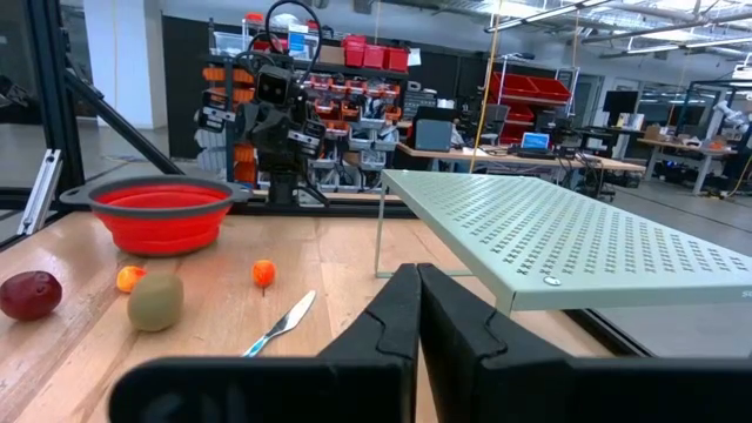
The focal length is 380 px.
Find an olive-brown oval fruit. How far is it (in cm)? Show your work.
Location: (155, 300)
Edge pixels: (155, 274), (155, 330)
Size in the image = 330 - 274 = 56 px
Actual size ≈ 5.6 cm
Depth = focal length × actual size / size in the image = 380 × 5.6 / 56 = 38.0 cm
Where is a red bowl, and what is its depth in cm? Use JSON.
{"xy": [160, 212], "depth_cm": 48.1}
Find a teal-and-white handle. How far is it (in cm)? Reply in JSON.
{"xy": [264, 338], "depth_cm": 37.6}
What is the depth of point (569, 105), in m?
5.115
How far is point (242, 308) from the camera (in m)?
0.429
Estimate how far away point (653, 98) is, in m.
5.253
